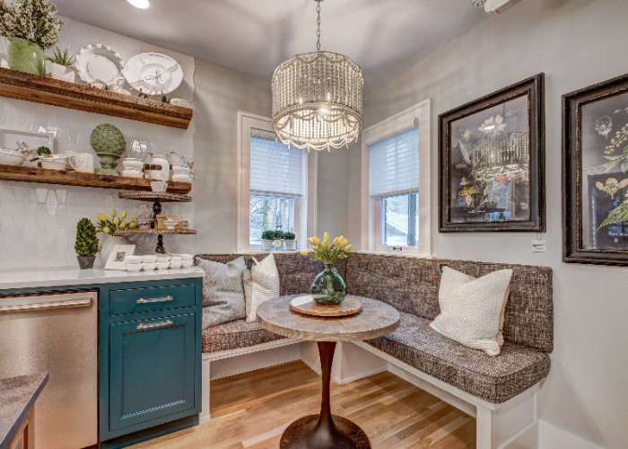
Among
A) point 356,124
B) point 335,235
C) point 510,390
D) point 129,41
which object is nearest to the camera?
point 510,390

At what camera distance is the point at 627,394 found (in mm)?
1524

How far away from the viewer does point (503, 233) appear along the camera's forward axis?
81.1 inches

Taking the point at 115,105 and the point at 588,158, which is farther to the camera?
the point at 115,105

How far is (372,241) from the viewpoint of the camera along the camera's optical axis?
128 inches

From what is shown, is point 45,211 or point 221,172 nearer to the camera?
point 45,211

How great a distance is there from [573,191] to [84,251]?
3082 millimetres

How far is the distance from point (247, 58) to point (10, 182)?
197cm

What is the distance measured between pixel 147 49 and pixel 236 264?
75.2 inches

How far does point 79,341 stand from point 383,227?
263 cm

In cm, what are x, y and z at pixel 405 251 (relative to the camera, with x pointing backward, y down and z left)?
(-286, 26, -87)

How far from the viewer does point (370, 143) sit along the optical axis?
324cm

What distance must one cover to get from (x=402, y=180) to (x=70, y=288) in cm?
265

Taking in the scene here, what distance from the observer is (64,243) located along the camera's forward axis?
7.00ft

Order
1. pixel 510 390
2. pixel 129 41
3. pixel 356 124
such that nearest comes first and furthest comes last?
pixel 510 390, pixel 356 124, pixel 129 41

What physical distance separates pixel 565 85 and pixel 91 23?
324 cm

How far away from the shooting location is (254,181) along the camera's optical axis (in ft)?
9.68

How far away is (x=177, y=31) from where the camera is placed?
2.30 metres

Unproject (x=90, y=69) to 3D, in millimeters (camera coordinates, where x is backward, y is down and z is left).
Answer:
(-2168, -1118, 1617)

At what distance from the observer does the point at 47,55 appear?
2141mm

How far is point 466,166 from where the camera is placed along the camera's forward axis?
2287 mm

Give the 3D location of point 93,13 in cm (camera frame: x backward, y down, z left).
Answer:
(-212, -149, 156)

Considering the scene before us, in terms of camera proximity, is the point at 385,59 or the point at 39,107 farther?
the point at 385,59
